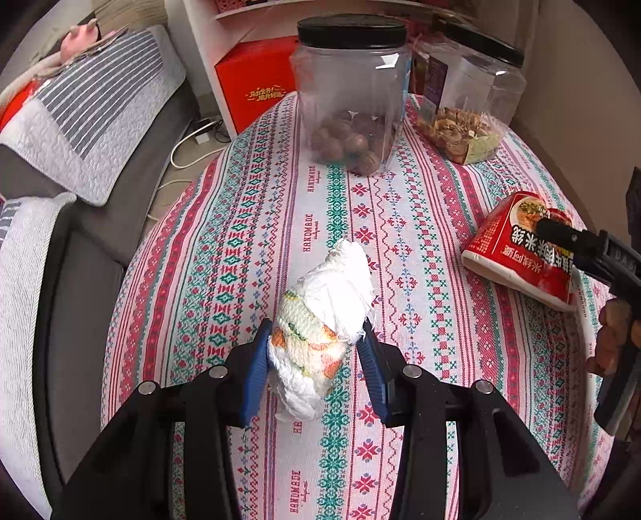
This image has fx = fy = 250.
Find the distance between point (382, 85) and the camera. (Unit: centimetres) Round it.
Depth: 16 centimetres.

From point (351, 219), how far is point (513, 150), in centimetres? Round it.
My estimate is 30 centimetres.

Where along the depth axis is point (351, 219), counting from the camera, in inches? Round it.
It's roughly 9 inches from the lens.

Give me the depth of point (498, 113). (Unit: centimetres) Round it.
I'd say 18 centimetres.

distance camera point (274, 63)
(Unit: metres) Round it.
The depth is 0.53 metres.

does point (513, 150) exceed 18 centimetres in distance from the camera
yes

